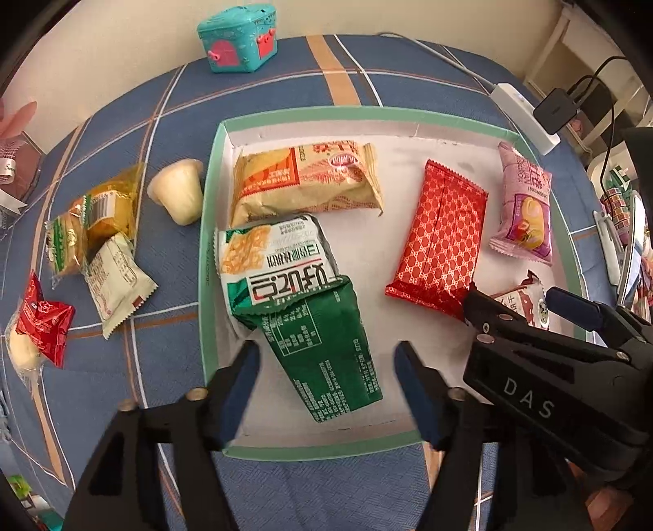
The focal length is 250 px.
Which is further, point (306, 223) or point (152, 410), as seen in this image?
point (306, 223)

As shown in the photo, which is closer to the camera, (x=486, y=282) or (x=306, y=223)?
(x=306, y=223)

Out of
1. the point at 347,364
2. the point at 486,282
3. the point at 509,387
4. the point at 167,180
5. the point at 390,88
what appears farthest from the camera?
the point at 390,88

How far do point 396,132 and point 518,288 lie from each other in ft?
0.523

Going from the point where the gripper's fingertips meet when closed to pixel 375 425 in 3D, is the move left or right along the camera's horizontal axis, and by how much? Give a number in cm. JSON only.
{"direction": "right", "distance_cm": 3.2}

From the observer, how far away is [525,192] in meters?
0.137

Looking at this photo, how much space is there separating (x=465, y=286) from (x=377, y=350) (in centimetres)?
7.2

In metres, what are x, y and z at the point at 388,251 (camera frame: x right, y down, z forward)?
(0.042, -0.019, 0.162)

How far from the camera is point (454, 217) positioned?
15.8 cm

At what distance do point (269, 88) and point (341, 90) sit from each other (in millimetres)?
75

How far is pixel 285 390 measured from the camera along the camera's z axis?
0.142 meters

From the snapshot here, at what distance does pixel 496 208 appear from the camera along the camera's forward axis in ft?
0.575

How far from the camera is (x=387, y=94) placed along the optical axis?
20.0 centimetres

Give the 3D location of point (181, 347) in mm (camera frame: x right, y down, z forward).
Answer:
(-98, 46, 147)

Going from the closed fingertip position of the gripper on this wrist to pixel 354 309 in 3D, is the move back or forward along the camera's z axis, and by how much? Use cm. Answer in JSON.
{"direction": "back", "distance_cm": 2.3}

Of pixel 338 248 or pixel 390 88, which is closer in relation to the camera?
pixel 338 248

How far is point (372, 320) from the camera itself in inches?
6.00

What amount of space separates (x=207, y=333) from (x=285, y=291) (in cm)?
5.0

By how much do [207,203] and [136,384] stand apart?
0.475ft

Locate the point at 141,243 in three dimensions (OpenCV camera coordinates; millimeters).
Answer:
(-150, -30, 162)

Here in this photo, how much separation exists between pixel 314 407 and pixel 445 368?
3.57 inches

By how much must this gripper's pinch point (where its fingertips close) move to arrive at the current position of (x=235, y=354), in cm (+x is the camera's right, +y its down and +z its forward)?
(-5.5, 1.1, 1.3)

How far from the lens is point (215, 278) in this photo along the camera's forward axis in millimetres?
137

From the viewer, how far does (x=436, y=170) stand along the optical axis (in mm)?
172

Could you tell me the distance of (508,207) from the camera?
0.491 ft

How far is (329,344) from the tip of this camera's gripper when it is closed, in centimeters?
2.3

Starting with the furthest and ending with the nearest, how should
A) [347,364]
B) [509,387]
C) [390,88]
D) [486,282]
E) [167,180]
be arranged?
[390,88] → [486,282] → [167,180] → [347,364] → [509,387]
